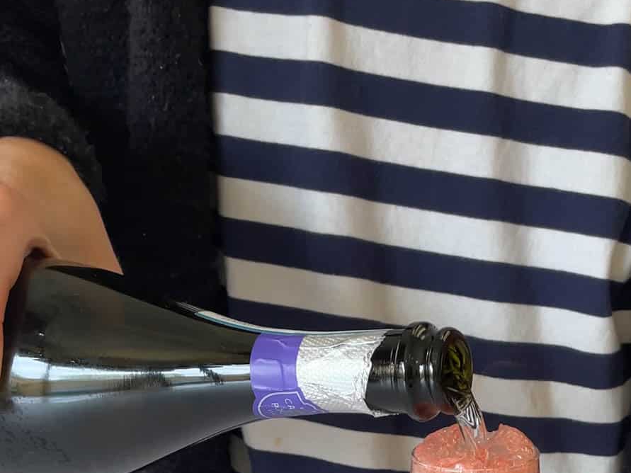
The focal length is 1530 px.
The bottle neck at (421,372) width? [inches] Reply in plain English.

I'd put it at 1.3 inches.

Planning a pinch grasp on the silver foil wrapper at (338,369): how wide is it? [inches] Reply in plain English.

The silver foil wrapper at (338,369): about 1.2 inches.

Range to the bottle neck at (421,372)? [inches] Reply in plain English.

Depth: 21.2 inches.

